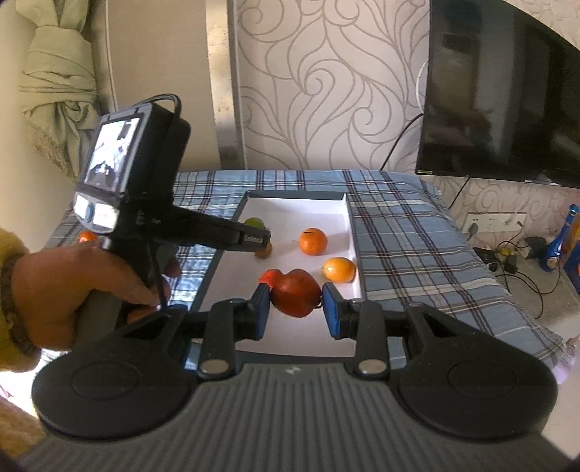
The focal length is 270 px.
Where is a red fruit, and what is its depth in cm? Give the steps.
Pixel: (295, 296)
Edge pixels: (278, 309), (313, 278)
Span in pixels = √((313 - 278)² + (309 - 278)²) = 47 px
Physical span ≈ 2.4 cm
Distance from the camera = focal length · physical span / span in pixels = 270 · 2.4 / 47 = 13.8 cm
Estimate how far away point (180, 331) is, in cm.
7.2
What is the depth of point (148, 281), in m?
0.160
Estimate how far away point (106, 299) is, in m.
0.135
